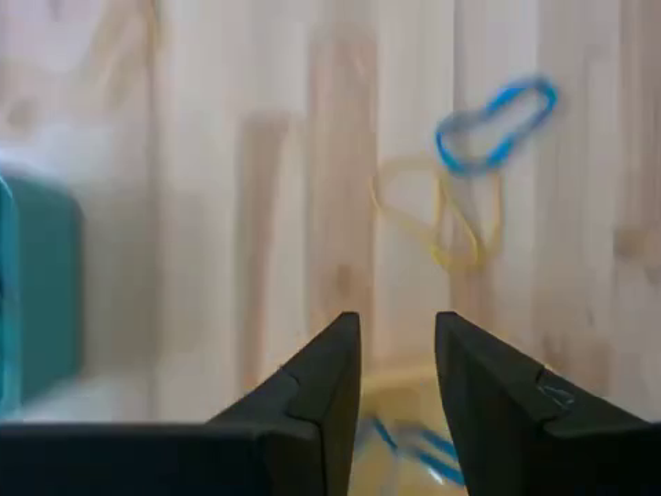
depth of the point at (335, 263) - 26.9cm.
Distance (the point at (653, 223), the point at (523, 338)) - 9.6cm.
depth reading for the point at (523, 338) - 25.1cm.
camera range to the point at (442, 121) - 25.5cm.
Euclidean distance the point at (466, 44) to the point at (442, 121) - 4.6cm.
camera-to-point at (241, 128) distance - 27.6cm.
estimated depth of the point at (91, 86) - 29.2cm.
